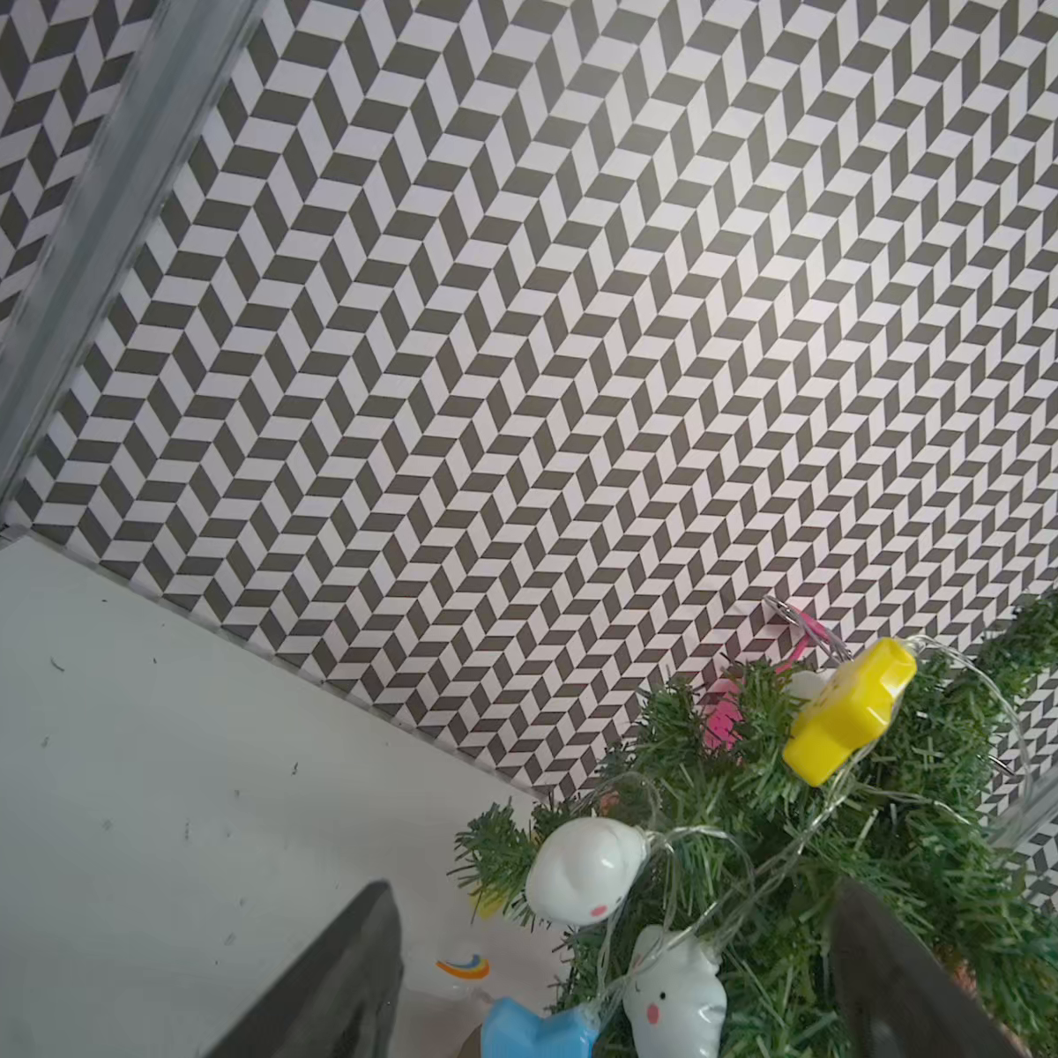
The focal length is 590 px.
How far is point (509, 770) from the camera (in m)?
0.655
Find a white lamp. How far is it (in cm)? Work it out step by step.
Location: (586, 872)
Edges: (541, 846), (627, 895)
Span in the image = √((627 − 541)² + (895 − 846)²) = 99 px
True span ≈ 3.1 cm
Depth = focal length × true span / span in the image = 590 × 3.1 / 99 = 18.5 cm
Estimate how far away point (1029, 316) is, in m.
0.562
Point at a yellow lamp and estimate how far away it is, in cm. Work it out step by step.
Location: (849, 711)
Edges: (794, 770), (908, 650)
Span in the image = √((908 − 794)² + (770 − 650)²) = 166 px
True span ≈ 5.7 cm
Depth = focal length × true span / span in the image = 590 × 5.7 / 166 = 20.3 cm
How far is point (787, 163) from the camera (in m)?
0.474
